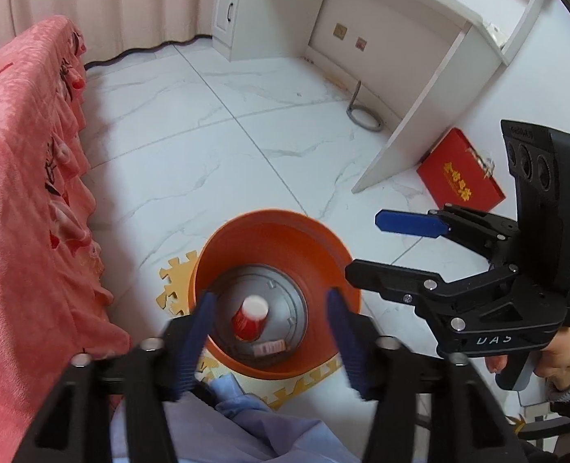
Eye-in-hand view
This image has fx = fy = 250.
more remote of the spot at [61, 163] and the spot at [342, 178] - the spot at [342, 178]
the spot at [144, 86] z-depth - 928 millimeters
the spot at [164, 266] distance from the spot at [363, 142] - 949 millimeters
